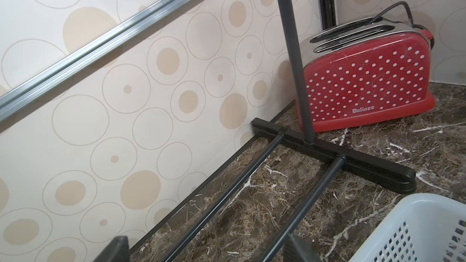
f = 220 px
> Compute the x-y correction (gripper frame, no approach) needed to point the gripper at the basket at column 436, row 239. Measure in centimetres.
right by 31.2 / down by 17.5
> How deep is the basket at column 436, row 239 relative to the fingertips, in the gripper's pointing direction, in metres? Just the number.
0.133
